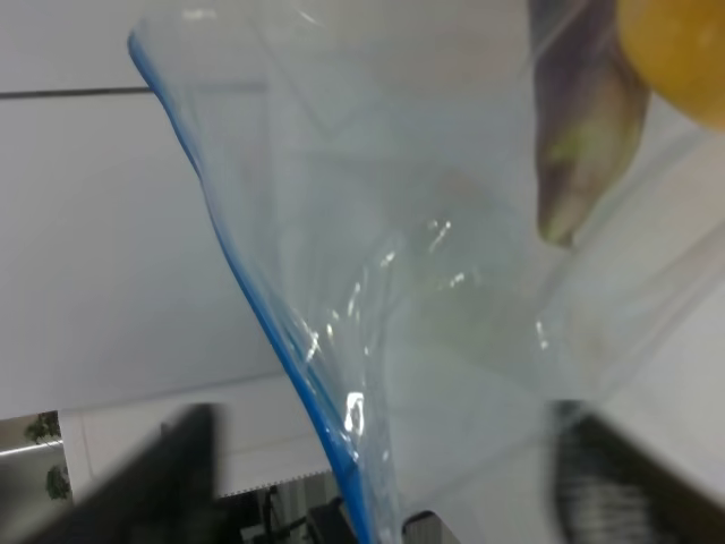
How much more remote from the camera is the point at column 130, row 184 than the point at column 552, row 294?
=> about 11.2 inches
How far does the point at column 92, row 218 sit from the point at column 50, row 211?
=> about 1.3 inches
The point at column 552, row 294 from the point at column 2, row 152, distance?
=> about 17.7 inches
Next: the point at column 2, row 152 or the point at column 172, row 481, which is closer to the camera?
=> the point at column 172, row 481
Between the point at column 70, row 289 and the point at column 130, row 184, how far is it?
=> about 4.5 inches
Find the depth of the point at column 50, row 211.
=> about 22.7 inches
How far is the point at column 70, row 289 from me, looking through this camera?
=> about 24.2 inches
Is the point at column 92, row 218 less than 50 inches from the camera? Answer yes or no.
=> yes
